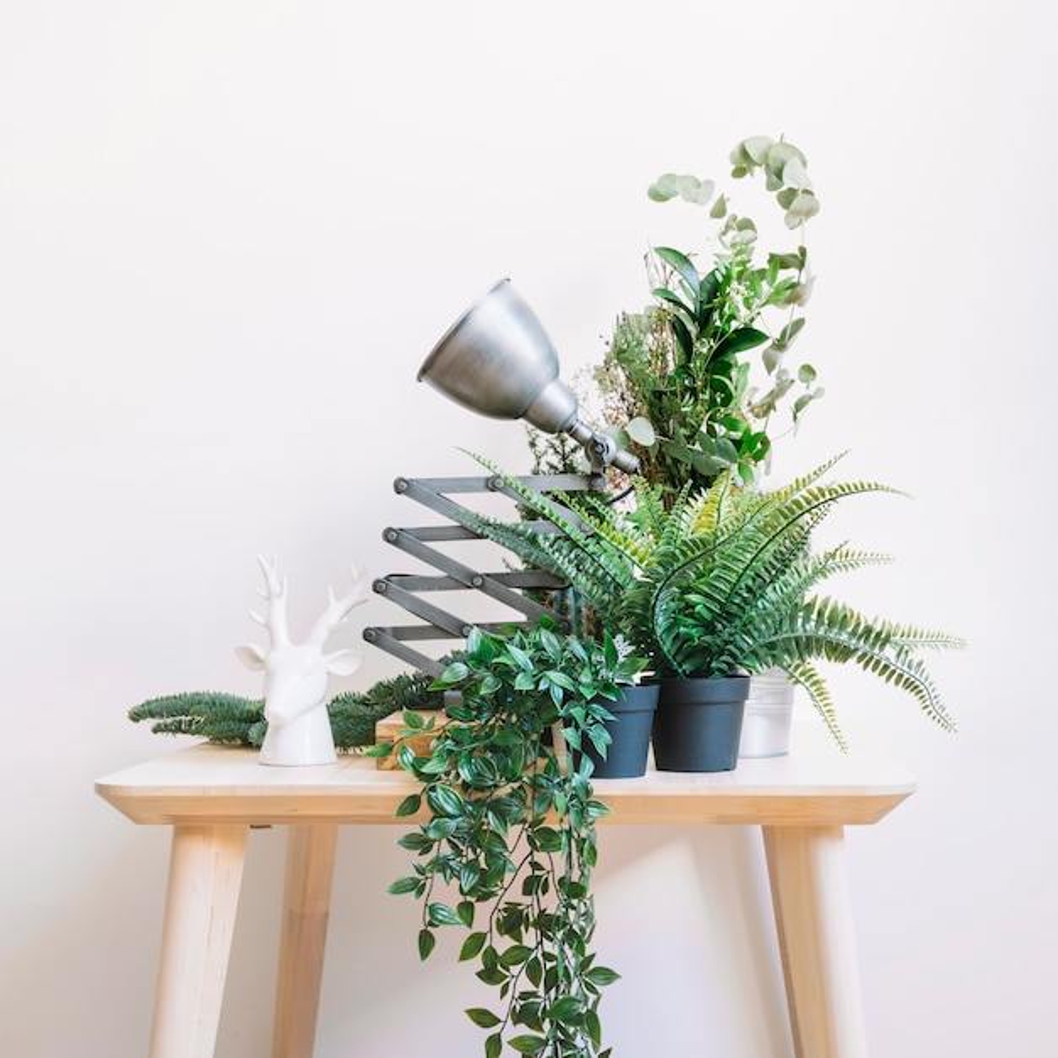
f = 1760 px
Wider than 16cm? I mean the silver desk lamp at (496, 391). yes
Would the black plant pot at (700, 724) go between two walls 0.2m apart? yes
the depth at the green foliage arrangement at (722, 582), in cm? 152.1cm
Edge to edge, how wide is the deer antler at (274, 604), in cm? 3.4cm
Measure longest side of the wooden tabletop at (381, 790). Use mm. 684mm
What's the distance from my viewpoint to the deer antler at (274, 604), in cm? 164.6cm
